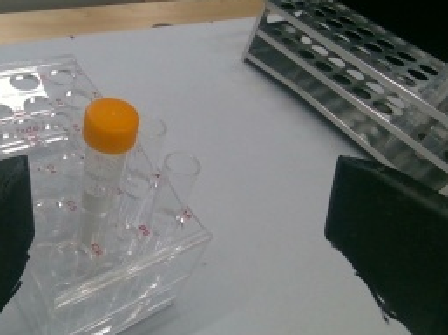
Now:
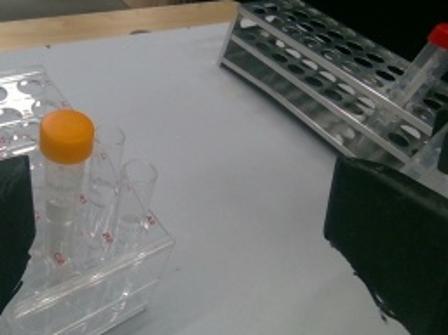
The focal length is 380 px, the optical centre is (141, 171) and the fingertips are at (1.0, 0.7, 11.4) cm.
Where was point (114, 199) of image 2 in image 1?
[149, 192]
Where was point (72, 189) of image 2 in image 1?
[110, 179]
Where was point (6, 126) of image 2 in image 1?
[39, 114]
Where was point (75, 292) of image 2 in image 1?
[110, 284]
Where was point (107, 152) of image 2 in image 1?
[143, 144]
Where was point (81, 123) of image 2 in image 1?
[126, 112]
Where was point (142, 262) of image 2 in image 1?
[176, 257]
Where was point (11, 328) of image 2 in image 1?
[41, 319]
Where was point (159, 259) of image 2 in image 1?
[193, 253]
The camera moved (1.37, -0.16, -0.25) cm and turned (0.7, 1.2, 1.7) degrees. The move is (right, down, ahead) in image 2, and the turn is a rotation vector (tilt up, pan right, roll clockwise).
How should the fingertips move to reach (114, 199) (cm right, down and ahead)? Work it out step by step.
In image 1: (149, 192)
Lens distortion: small
With the camera's turn undone = (149, 192) rotated by (-0.7, -1.2, -1.7) degrees = (142, 197)
Shift in x = 142 - 114 = 28 px
Pixels from centre = 142 - 141 = 1 px
Depth = (focal length * move right - pixels from centre * move ahead) / shift = (380 * 1.37 - 1 * (-0.25)) / 28 = (520.6 - (-0.25)) / 28 = 520.85 / 28 = 18.6 cm
Right of the camera = (x - centre x) * depth / focal length = (114 - 141) * 18.6 / 380 = -1.3 cm
Down from the camera = (y - centre y) * depth / focal length = (199 - 171) * 18.6 / 380 = 1.4 cm
From the fingertips = (right, down, depth) - fingertips = (-1.3, 1.4, 18.6) - (1.0, 0.7, 11.4) = (-2.3, 0.7, 7.2) cm
Between the fingers? no
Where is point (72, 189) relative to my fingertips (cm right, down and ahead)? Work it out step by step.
In image 1: (110, 179)
Lens distortion: small
With the camera's turn undone = (110, 179) rotated by (-0.7, -1.2, -1.7) degrees = (102, 185)
Shift in x = 102 - 72 = 30 px
Pixels from centre = 102 - 141 = -39 px
Depth = (focal length * move right - pixels from centre * move ahead) / shift = (380 * 1.37 - (-39) * (-0.25)) / 30 = (520.6 - 9.75) / 30 = 510.85 / 30 = 17.0 cm
Right of the camera = (x - centre x) * depth / focal length = (72 - 141) * 17.0 / 380 = -3.1 cm
Down from the camera = (y - centre y) * depth / focal length = (189 - 171) * 17.0 / 380 = 0.8 cm
From the fingertips = (right, down, depth) - fingertips = (-3.1, 0.8, 17.0) - (1.0, 0.7, 11.4) = (-4.1, 0.1, 5.6) cm
Between the fingers? no
